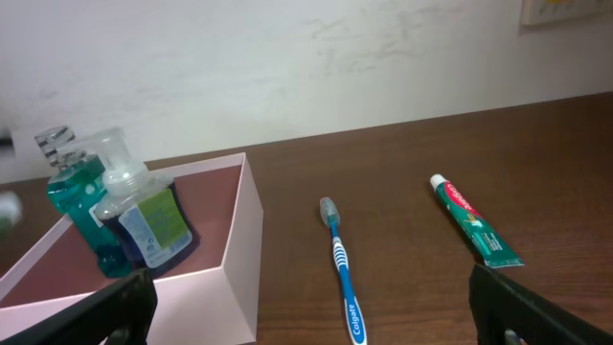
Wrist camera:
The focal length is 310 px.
Prompt: Do you know how far the fingertips are from the blue bottle seen at (75,187)?
Response: I'd put it at 12.4 inches.

Prompt: how far the blue toothbrush from gripper fingers
Response: 11.0 inches.

